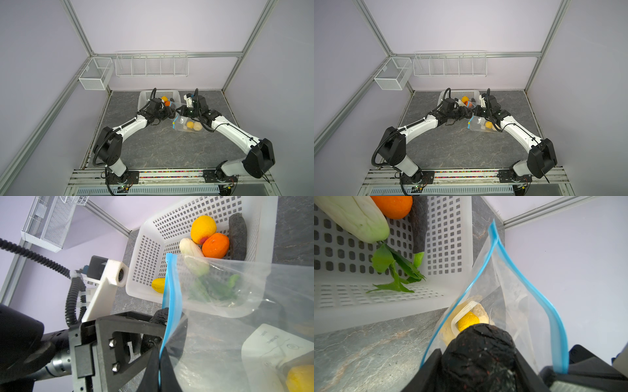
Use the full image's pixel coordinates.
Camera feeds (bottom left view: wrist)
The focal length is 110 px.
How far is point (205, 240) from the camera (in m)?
0.291
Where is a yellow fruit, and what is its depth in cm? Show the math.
Position in the image: (202, 229)
Endpoints: (194, 220), (209, 237)
Apparent size = sqrt((209 - 194)**2 + (237 - 220)**2) = 23 px
Real size ~ 5.6 cm
Depth = focal length * real size / apparent size = 110 * 5.6 / 23 = 26.8 cm
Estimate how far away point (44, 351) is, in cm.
11.7
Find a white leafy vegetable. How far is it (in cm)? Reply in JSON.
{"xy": [188, 247], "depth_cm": 30.5}
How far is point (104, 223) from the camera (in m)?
0.656
